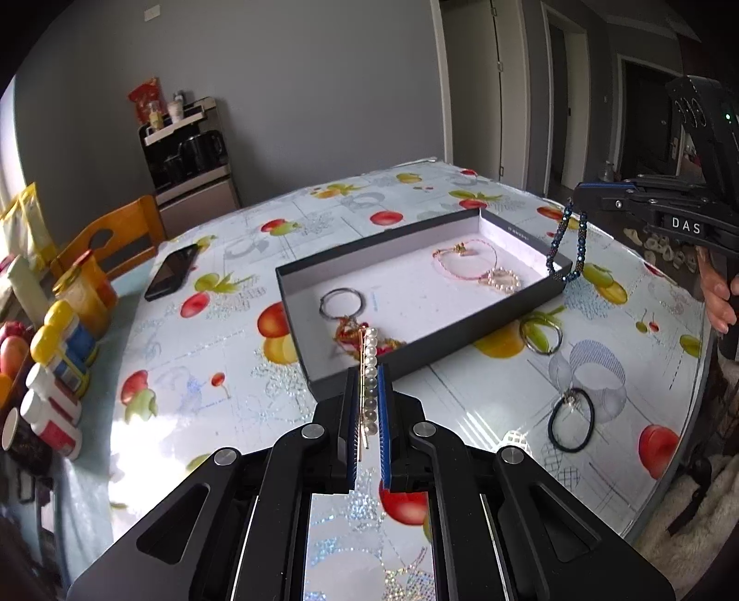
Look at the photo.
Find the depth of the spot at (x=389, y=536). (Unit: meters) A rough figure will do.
0.14 m
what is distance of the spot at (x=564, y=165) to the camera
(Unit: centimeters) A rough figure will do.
247 cm
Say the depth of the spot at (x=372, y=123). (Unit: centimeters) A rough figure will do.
134 cm
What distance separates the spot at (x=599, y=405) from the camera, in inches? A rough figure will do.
7 in
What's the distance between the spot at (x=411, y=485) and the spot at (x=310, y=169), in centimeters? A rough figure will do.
155 cm
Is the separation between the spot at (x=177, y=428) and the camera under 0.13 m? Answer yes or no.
no
